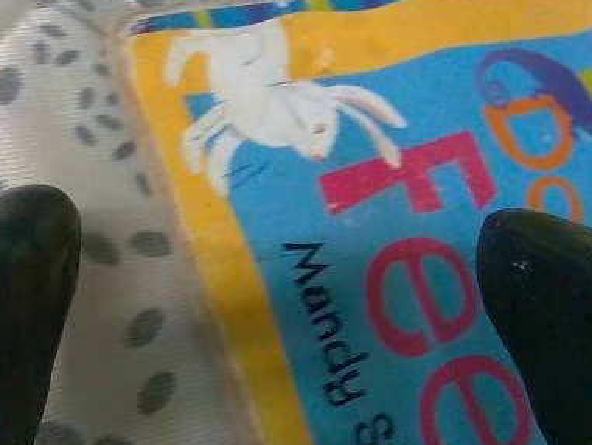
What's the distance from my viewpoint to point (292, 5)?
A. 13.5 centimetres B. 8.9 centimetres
A. 13.5 centimetres
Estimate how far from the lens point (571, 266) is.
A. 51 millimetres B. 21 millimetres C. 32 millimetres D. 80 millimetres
D. 80 millimetres
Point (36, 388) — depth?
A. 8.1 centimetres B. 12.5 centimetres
A. 8.1 centimetres
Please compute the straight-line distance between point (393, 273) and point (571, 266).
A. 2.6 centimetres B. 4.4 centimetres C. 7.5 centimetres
B. 4.4 centimetres
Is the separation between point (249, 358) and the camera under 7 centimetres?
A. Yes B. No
B. No
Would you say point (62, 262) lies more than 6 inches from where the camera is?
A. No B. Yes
A. No
